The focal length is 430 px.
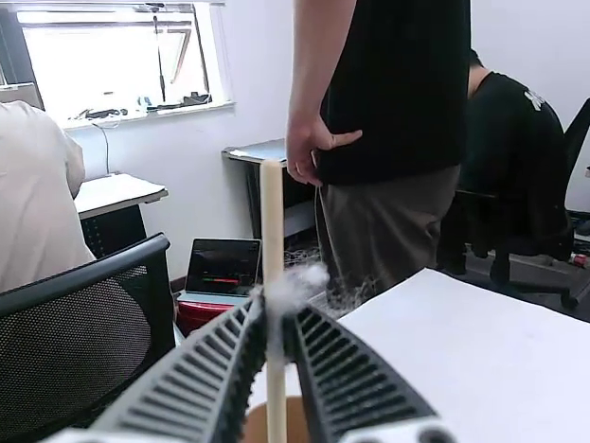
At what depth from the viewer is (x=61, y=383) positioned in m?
0.65

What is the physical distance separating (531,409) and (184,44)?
2130 mm

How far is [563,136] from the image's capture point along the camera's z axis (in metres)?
1.40

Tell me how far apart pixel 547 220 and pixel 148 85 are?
70.46 inches

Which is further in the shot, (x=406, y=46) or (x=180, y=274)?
(x=180, y=274)

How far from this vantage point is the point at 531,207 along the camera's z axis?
58.39 inches

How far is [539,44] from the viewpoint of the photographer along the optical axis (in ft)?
7.03

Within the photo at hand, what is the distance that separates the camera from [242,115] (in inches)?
90.32

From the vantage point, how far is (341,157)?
2.836ft

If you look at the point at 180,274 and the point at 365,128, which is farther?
the point at 180,274

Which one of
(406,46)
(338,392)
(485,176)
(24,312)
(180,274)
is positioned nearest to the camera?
(338,392)

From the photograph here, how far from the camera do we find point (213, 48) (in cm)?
215.7

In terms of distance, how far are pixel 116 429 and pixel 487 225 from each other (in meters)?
1.67

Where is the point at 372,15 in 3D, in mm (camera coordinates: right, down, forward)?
(137, -363, 757)

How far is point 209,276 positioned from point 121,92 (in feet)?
3.65

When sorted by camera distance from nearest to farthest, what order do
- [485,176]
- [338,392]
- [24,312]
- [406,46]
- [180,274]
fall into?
[338,392], [24,312], [406,46], [485,176], [180,274]

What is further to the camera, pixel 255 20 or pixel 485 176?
pixel 255 20

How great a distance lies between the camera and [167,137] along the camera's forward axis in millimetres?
2066

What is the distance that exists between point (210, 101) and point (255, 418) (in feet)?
6.97

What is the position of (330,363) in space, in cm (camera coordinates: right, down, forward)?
(0.8, 3.3, 9.9)

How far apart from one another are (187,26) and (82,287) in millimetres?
1839

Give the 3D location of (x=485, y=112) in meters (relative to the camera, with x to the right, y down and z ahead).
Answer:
(0.643, -0.369, 1.450)

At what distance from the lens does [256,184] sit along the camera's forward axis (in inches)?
90.06
